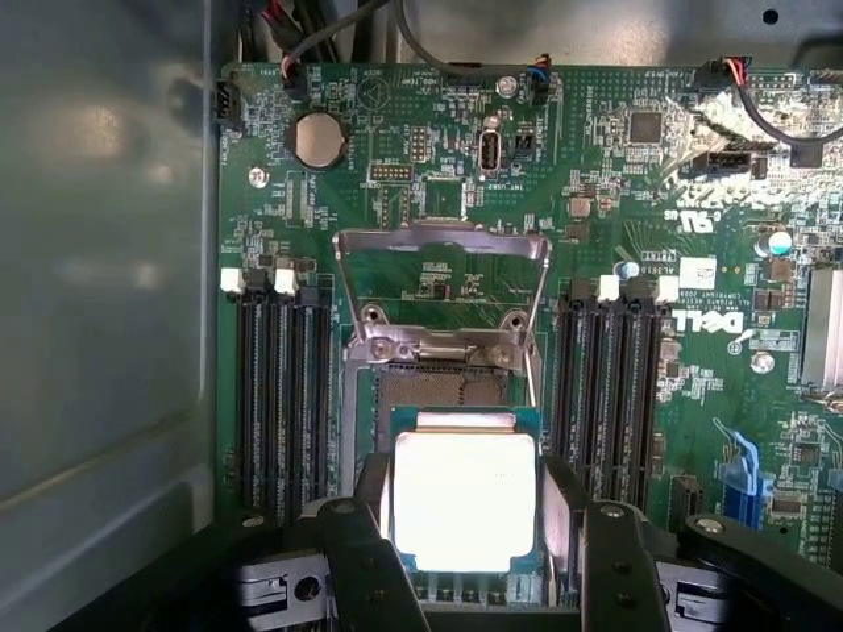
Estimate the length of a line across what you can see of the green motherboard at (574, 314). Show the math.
Real size: about 22.5 cm
Endpoints: (219, 310), (832, 318)
Size in pixels = sqrt((832 - 219)^2 + (318 - 310)^2) = 613 px
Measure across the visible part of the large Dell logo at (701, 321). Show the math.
Real size: about 2.5 cm
Endpoints: (676, 320), (743, 323)
Size in pixels = sqrt((743 - 676)^2 + (323 - 320)^2) = 67 px
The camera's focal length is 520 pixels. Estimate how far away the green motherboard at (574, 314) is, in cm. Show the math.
Depth = focal length * real size / size in pixels = 520 * 22.5 / 613 = 19.1 cm
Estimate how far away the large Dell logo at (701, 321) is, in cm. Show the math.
Depth = focal length * real size / size in pixels = 520 * 2.5 / 67 = 19.4 cm
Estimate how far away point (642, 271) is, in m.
0.193
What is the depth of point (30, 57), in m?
0.114
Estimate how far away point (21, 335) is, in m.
0.116
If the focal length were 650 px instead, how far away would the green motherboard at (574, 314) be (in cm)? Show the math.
Depth = focal length * real size / size in pixels = 650 * 22.5 / 613 = 23.9 cm
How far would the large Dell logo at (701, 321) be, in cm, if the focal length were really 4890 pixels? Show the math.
Depth = focal length * real size / size in pixels = 4890 * 2.5 / 67 = 182.5 cm
